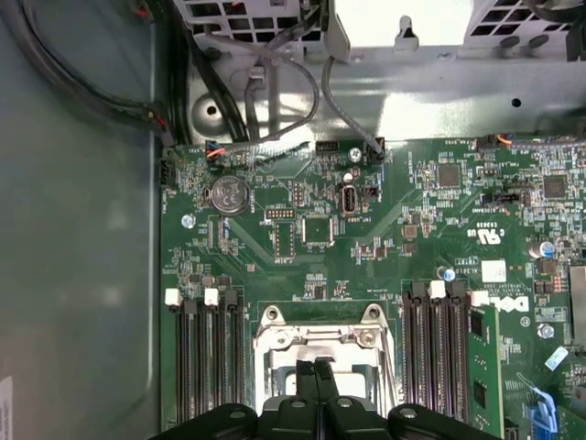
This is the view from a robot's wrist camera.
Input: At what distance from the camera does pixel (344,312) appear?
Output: 19.9cm from the camera.
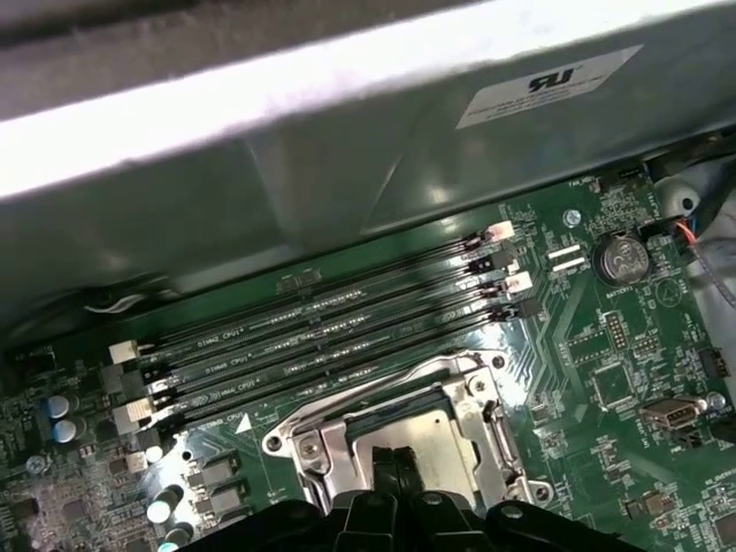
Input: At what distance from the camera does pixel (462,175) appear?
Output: 13.2cm from the camera.
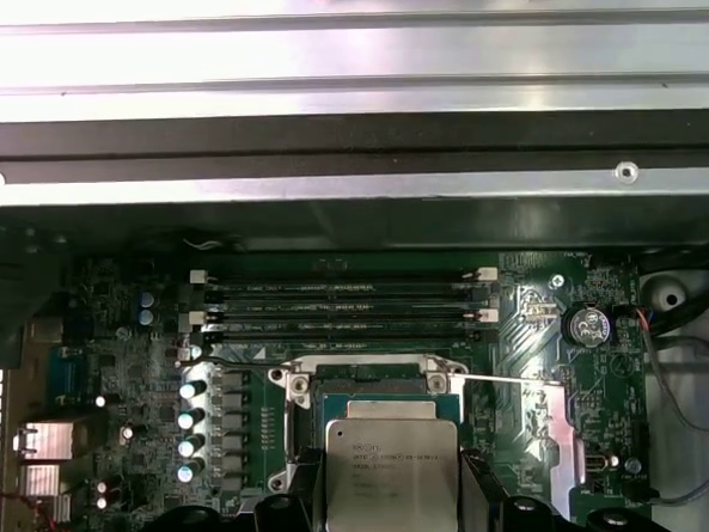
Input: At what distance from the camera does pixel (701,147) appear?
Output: 9.8cm from the camera.
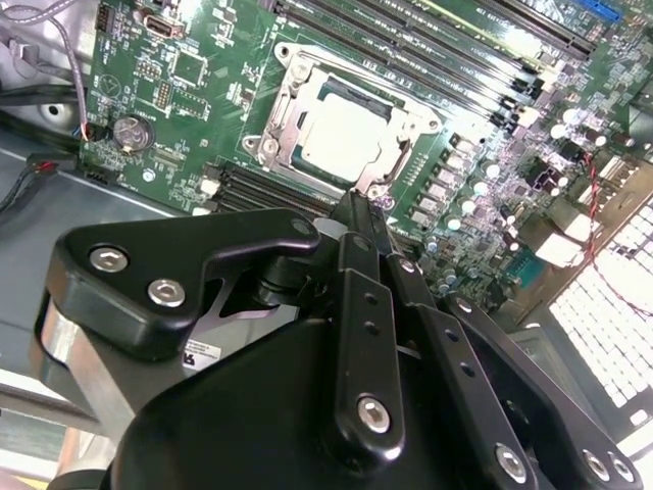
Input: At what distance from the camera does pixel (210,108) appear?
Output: 23.5cm from the camera.
